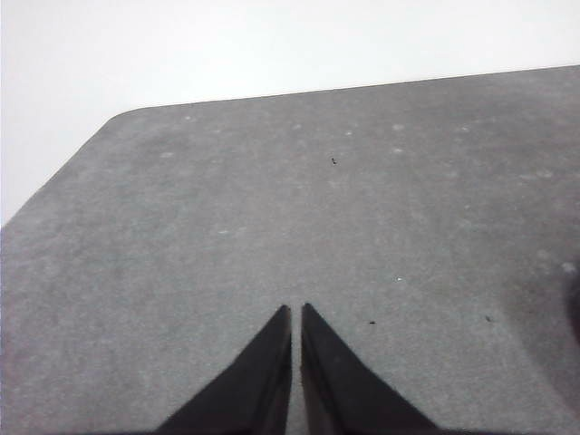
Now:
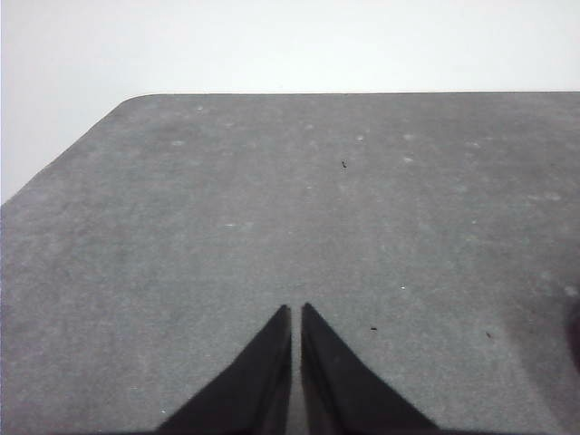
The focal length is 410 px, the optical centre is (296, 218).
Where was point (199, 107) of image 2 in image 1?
[187, 117]
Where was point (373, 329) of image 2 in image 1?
[372, 323]
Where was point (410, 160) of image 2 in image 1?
[400, 151]
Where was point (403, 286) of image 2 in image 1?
[399, 278]
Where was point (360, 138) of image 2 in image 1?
[348, 133]
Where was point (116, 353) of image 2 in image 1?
[117, 371]
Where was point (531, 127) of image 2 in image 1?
[519, 106]
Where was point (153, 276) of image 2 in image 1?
[150, 290]
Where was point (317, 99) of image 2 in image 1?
[303, 98]
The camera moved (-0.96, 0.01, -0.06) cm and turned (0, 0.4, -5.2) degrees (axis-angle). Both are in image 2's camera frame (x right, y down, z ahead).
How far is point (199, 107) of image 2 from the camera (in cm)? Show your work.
In image 1: (187, 117)
Lens distortion: small
Without the rotation = (187, 117) rotated by (0, -0.4, 5.2) degrees = (194, 107)
Parallax in x = 194 - 199 = -5 px, too small to triangulate
Depth ~ 65.5 cm
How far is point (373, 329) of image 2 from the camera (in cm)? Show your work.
In image 1: (372, 323)
Lens distortion: small
Without the rotation = (372, 323) rotated by (0, -0.4, 5.2) degrees = (359, 329)
Parallax in x = 359 - 373 = -14 px
Pixels from centre = 359 - 296 = 63 px
Depth = (focal length * move right - pixels from centre * move ahead) / parallax = (410 * (-0.96) - 63 * (-0.06)) / (-14) = (-393.6 - (-3.78)) / (-14) = -389.82 / (-14) = 27.8 cm
